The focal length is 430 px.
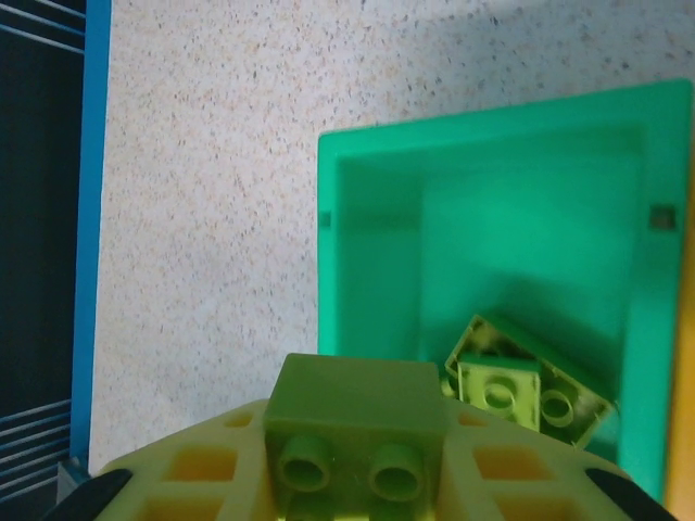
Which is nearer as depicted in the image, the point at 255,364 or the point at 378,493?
the point at 378,493

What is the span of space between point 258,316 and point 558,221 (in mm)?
212

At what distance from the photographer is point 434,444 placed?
0.070 meters

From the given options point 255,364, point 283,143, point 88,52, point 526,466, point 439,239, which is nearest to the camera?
point 526,466

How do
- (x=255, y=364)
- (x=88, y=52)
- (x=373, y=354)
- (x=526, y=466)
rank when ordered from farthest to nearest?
(x=88, y=52) > (x=255, y=364) > (x=373, y=354) > (x=526, y=466)

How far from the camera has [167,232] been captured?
0.379 m

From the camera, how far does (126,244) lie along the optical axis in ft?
1.388

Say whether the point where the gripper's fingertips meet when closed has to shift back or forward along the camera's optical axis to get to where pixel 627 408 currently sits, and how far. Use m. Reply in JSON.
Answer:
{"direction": "forward", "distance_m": 0.024}

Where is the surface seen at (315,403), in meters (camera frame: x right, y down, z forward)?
(-0.006, 0.025, 0.076)

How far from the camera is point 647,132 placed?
0.363 feet

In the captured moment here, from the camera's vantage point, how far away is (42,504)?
0.563m

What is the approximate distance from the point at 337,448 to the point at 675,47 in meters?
0.199

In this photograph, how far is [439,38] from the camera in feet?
0.727

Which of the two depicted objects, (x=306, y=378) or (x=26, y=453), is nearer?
(x=306, y=378)

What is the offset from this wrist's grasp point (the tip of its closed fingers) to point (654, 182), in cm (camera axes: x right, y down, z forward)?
(7.9, -5.6, 1.7)

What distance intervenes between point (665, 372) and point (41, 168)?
0.578 metres

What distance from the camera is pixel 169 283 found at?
15.04 inches

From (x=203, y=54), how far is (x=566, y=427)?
35.1cm

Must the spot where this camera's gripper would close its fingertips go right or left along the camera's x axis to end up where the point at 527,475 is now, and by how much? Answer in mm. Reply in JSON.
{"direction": "right", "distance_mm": 26}

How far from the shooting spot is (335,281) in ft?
0.572

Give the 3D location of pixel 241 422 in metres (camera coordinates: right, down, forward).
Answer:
(-0.020, 0.029, 0.079)

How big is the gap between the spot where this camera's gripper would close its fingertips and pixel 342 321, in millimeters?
86

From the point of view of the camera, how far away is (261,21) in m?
0.296

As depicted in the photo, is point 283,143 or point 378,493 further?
point 283,143

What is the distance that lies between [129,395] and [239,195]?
0.265 metres

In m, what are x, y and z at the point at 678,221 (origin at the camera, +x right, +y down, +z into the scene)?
(0.084, -0.011, 0.108)
